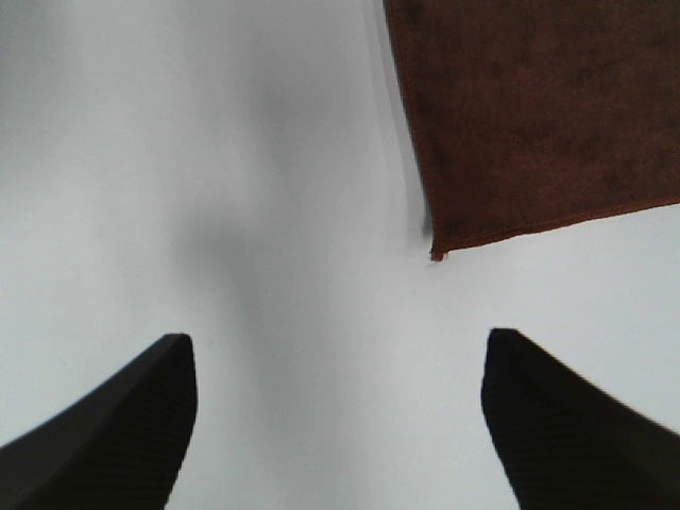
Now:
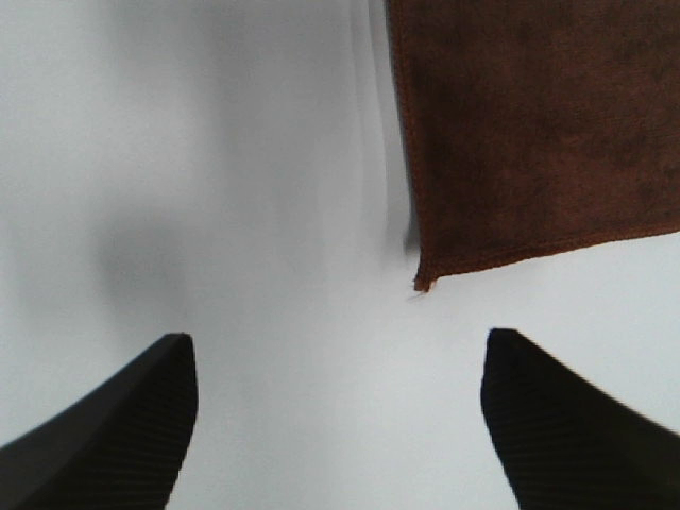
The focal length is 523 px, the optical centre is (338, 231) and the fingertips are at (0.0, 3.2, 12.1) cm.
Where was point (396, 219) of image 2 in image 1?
[414, 211]
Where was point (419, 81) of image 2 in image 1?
[422, 108]
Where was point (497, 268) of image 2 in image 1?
[495, 243]
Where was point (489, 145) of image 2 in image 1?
[478, 151]
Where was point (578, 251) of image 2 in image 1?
[561, 229]
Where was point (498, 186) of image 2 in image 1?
[489, 181]
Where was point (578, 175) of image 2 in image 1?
[552, 170]
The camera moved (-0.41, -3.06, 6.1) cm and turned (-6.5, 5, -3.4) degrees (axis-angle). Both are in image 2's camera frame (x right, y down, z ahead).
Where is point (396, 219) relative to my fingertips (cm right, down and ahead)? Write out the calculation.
Match in image 1: (414, 211)
Lens distortion: small
With the camera's turn undone = (414, 211) rotated by (6.5, -5, 3.4) degrees = (371, 155)
Disparity in y = 155 − 219 = -64 px
Pixels from centre = 155 − 231 = -76 px
Depth = (focal length × move down − pixels from centre × move ahead) / disparity = (523 × (-3.06) − (-76) × 6.1) / (-64) = (-1600.38 − (-463.6)) / (-64) = -1136.78 / (-64) = 17.8 cm
Right of the camera = (x − centre x) × depth / focal length = (396 − 338) × 17.8 / 523 = 2.0 cm
Down from the camera = (y − centre y) × depth / focal length = (219 − 231) × 17.8 / 523 = -0.4 cm
Offset = (right, down, depth) − fingertips = (2.0, -0.4, 17.8) − (0.0, 3.2, 12.1) = (2.0, -3.6, 5.7) cm
Between the fingers? no
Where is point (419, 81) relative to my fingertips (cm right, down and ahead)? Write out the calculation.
Match in image 1: (422, 108)
Lens distortion: small
With the camera's turn undone = (422, 108) rotated by (6.5, -5, 3.4) degrees = (387, 49)
Disparity in x = 387 − 419 = -32 px
Pixels from centre = 387 − 338 = 49 px
Depth = (focal length × move right − pixels from centre × move ahead) / disparity = (523 × (-0.41) − 49 × 6.1) / (-32) = (-214.43 − 298.9) / (-32) = -513.33 / (-32) = 16.0 cm
Right of the camera = (x − centre x) × depth / focal length = (419 − 338) × 16.0 / 523 = 2.5 cm
Down from the camera = (y − centre y) × depth / focal length = (81 − 231) × 16.0 / 523 = -4.6 cm
Offset = (right, down, depth) − fingertips = (2.5, -4.6, 16.0) − (0.0, 3.2, 12.1) = (2.5, -7.8, 3.9) cm
Between the fingers? no
